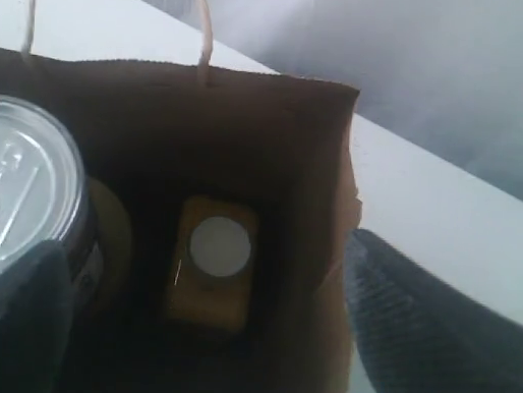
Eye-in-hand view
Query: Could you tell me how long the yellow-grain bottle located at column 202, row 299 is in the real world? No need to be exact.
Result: 0.07 m
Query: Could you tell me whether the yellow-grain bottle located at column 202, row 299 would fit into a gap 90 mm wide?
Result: Yes
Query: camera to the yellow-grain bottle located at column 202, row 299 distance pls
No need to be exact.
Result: 0.30 m
